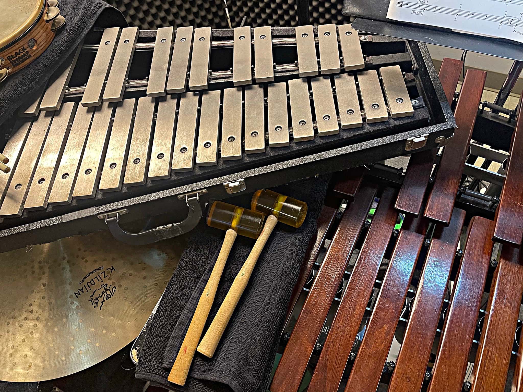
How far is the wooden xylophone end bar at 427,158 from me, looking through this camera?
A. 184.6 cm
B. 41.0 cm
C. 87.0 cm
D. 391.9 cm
C. 87.0 cm
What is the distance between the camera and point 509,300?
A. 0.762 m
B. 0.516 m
A. 0.762 m
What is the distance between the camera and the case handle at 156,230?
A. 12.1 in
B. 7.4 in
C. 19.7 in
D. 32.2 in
D. 32.2 in
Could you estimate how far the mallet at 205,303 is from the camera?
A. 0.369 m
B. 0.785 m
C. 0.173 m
B. 0.785 m
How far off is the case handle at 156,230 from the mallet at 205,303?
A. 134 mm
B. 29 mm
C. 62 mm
A. 134 mm
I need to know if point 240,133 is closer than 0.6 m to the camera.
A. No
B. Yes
A. No
